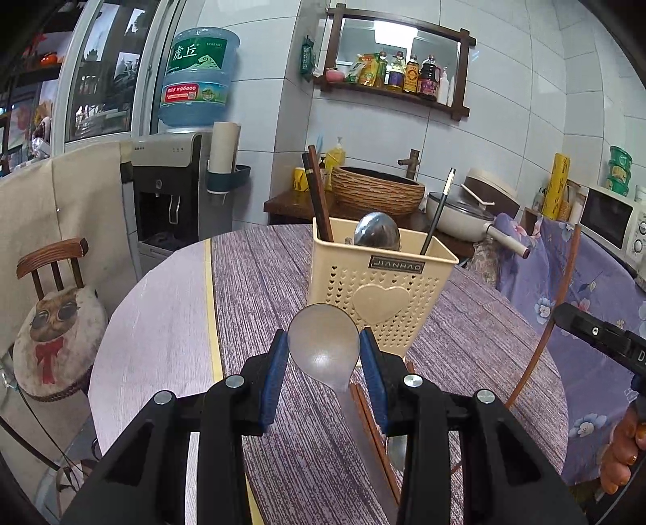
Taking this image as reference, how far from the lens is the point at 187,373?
0.225m

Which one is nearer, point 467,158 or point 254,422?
point 254,422

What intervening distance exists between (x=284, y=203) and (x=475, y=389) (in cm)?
81.7

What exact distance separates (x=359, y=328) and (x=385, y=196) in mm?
659

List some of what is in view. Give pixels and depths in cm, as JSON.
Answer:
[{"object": "table", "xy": [259, 283], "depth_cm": 40.1}, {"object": "cream holder", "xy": [380, 283], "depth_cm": 22.1}, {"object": "spoon", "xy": [324, 343], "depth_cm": 11.7}]

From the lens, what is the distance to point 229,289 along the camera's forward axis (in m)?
0.371

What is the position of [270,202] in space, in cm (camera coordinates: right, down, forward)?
(-19.5, -25.2, 87.1)

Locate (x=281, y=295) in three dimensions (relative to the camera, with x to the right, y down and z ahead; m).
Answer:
(-0.066, 0.037, 0.382)

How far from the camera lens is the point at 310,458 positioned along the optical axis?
17.4cm

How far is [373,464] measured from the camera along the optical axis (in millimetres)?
172

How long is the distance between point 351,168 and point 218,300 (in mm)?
903

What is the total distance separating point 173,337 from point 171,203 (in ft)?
2.077

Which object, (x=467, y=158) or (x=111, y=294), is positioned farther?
(x=467, y=158)

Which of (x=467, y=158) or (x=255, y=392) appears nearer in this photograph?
(x=255, y=392)

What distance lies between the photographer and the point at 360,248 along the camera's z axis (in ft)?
0.655

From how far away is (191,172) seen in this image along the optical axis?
2.066 ft

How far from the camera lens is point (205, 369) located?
237 mm

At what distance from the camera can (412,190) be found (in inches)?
31.81
